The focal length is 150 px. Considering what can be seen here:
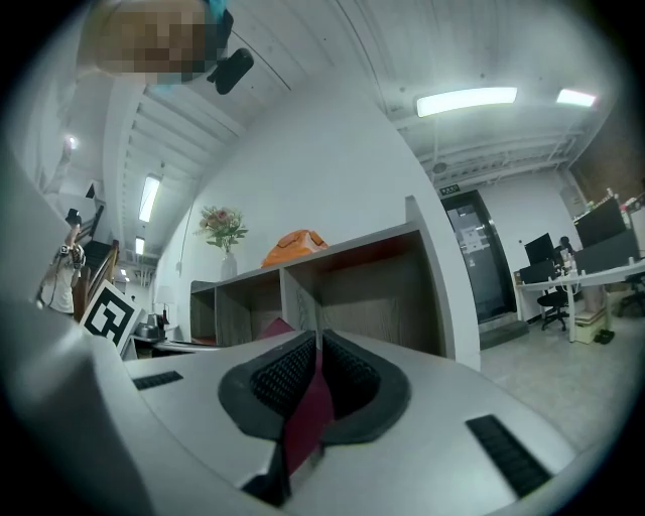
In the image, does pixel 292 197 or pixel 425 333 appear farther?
pixel 292 197

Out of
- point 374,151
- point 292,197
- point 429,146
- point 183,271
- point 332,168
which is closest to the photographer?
point 374,151

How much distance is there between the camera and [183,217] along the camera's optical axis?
160.0 centimetres

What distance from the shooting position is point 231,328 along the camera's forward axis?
17.05 inches

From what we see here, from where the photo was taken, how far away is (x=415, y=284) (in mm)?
288

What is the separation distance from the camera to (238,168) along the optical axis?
90.8 centimetres

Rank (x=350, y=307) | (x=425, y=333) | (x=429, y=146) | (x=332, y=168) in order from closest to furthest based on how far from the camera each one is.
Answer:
(x=425, y=333) → (x=350, y=307) → (x=332, y=168) → (x=429, y=146)

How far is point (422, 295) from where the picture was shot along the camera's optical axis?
275mm

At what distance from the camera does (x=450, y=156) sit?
5.170ft

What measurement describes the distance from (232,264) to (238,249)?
0.145m

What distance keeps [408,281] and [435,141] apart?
2.265 meters

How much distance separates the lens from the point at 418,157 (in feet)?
5.499

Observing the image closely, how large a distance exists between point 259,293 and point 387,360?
1.680 feet

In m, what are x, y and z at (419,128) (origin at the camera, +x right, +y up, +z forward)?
(1.131, 1.481, 1.276)

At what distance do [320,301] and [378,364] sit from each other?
1.082 ft

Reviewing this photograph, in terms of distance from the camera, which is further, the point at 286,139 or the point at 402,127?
the point at 402,127

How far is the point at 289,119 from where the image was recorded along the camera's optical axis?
73.9 centimetres

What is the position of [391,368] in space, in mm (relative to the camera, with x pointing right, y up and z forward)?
(31, -51, 56)

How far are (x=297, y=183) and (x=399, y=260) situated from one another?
44.6 centimetres

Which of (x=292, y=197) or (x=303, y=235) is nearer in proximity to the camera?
(x=303, y=235)

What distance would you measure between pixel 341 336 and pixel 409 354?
0.046 m

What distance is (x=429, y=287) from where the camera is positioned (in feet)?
0.724

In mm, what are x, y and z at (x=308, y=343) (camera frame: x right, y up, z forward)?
(-10, -62, 98)
